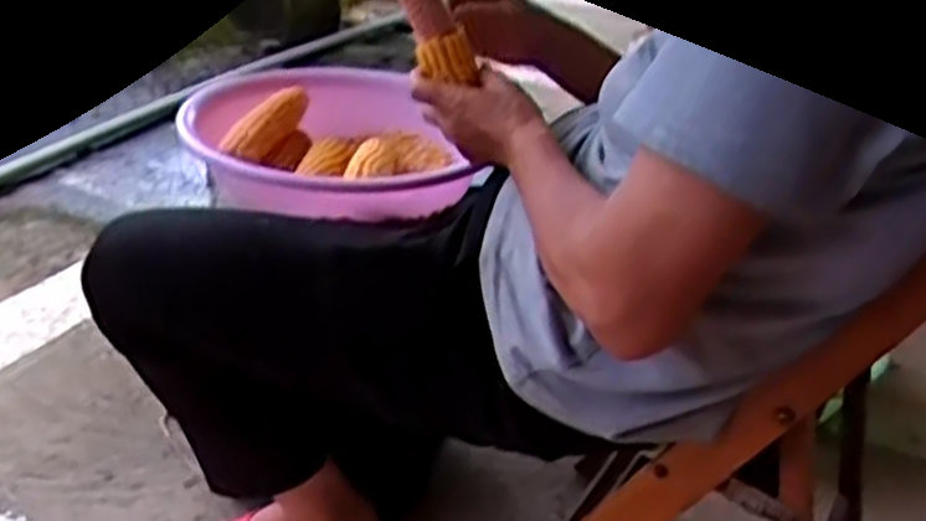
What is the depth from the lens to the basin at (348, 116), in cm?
102.3
